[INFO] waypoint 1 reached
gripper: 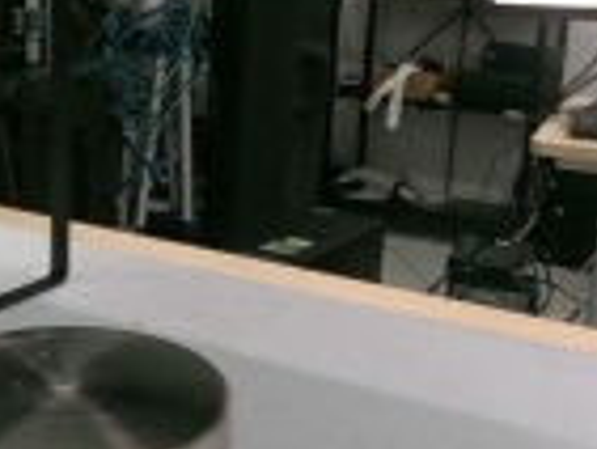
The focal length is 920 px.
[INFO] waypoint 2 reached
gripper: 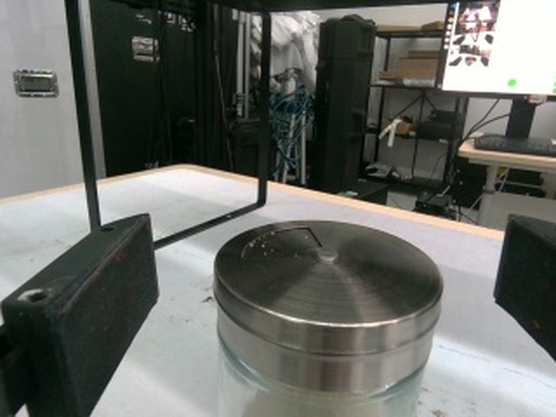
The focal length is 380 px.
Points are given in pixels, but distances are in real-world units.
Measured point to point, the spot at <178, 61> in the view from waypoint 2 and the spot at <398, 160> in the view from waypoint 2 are 2.0 m apart.
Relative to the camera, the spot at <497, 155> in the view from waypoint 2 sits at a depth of 1.1 m.
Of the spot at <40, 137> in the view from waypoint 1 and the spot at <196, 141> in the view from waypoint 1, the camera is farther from the spot at <196, 141> in the view from waypoint 1.
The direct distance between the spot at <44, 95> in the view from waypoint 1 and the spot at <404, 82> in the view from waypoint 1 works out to 1.4 m.
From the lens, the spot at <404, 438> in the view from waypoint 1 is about 0.3 m away.
